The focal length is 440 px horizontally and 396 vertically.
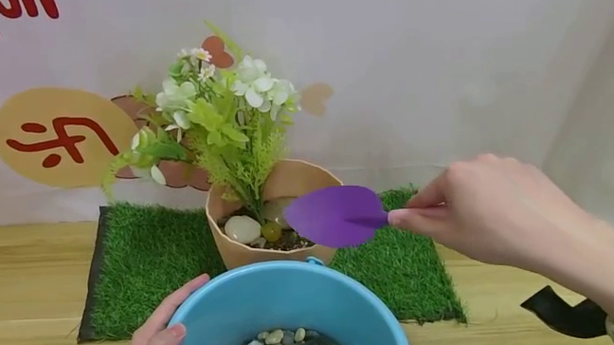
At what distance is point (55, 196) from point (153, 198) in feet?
0.468

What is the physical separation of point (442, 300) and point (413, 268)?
0.062 meters

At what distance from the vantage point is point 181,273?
1.957 ft

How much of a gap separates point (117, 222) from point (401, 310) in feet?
1.422

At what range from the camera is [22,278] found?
1.875ft

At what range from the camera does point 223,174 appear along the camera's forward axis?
507mm

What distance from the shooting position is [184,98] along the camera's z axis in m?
0.453

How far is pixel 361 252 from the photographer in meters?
0.652

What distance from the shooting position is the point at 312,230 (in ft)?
1.443

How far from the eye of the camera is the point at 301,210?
45.3 cm

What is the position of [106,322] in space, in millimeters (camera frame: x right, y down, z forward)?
(-257, 210, 525)

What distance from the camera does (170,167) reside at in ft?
2.130

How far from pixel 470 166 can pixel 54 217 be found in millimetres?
625

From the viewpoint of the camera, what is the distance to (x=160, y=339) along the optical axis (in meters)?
0.332

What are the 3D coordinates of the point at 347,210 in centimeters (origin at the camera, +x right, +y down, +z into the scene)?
(4.0, 4.1, 43.9)

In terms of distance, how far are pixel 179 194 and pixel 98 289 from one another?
0.669ft

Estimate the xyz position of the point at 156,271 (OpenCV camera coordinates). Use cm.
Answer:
(-21.2, 15.3, 59.6)
